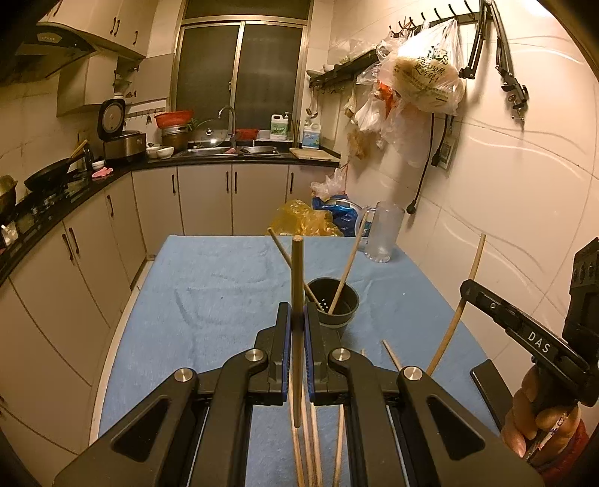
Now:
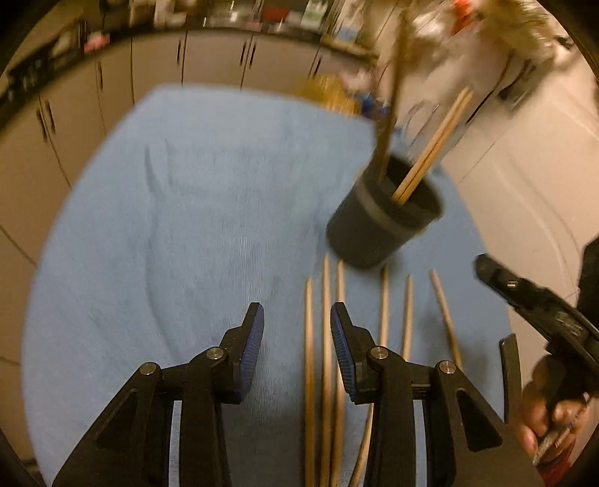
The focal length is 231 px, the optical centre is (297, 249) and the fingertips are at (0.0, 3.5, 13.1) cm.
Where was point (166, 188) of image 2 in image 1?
[195, 319]
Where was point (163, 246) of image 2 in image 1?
[201, 354]
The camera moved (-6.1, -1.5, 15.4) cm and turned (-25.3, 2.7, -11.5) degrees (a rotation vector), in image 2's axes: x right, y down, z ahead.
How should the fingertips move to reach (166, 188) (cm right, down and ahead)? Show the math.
Same point in image 1: (195, 319)
Lens distortion: too large to triangulate
Depth ≈ 21.3 cm
Right of the camera ≈ -14.1 cm
Down from the camera ≈ -6.5 cm
Offset = (right, down, depth) - fingertips = (-14.1, -6.5, 21.3) - (0.0, 3.5, 13.1) = (-14.1, -10.0, 8.2) cm
If I closed now, would that point be between the fingertips? no
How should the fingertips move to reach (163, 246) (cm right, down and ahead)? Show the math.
Same point in image 1: (201, 354)
Lens distortion: too large to triangulate
Depth ≈ 18.2 cm
Right of the camera ≈ -12.1 cm
Down from the camera ≈ -0.3 cm
Offset = (right, down, depth) - fingertips = (-12.1, -0.3, 18.2) - (0.0, 3.5, 13.1) = (-12.1, -3.8, 5.1) cm
If I closed now, would that point be between the fingertips? no
